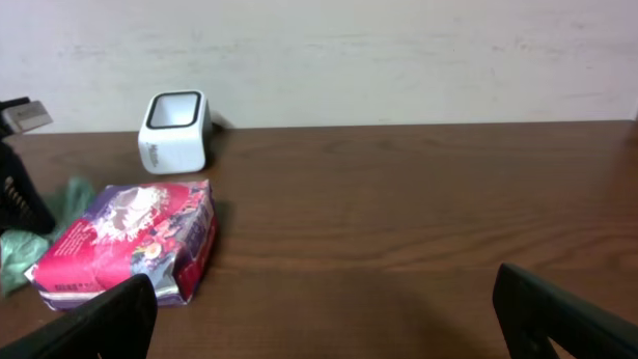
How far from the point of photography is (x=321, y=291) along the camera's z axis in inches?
11.73

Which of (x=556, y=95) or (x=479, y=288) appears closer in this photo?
(x=479, y=288)

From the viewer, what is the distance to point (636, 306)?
27.2 centimetres

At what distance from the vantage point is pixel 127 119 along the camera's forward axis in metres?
0.609

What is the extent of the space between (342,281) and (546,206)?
261 millimetres

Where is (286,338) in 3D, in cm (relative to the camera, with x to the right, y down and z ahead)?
(-2.5, 12.3, 26.0)

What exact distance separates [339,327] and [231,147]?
1.196ft

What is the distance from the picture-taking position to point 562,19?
510 millimetres

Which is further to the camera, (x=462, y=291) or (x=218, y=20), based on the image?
(x=218, y=20)

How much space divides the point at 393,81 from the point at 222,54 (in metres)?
0.286

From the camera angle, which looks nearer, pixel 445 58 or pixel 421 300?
pixel 421 300

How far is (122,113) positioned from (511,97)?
2.253ft

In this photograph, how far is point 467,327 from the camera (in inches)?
10.33

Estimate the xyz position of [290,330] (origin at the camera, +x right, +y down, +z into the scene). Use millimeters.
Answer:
(-22, 120, 266)

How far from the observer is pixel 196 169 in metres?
0.479

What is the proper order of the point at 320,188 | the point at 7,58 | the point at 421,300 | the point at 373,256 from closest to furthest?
the point at 421,300
the point at 373,256
the point at 320,188
the point at 7,58

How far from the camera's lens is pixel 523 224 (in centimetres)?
36.3

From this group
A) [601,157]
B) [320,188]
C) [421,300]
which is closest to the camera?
[421,300]

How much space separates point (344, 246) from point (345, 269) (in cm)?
3.1

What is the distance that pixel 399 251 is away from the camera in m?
0.334

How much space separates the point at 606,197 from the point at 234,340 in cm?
44.3

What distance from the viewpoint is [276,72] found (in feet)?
1.834

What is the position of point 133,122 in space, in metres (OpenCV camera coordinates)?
(-0.340, -0.104, 0.611)
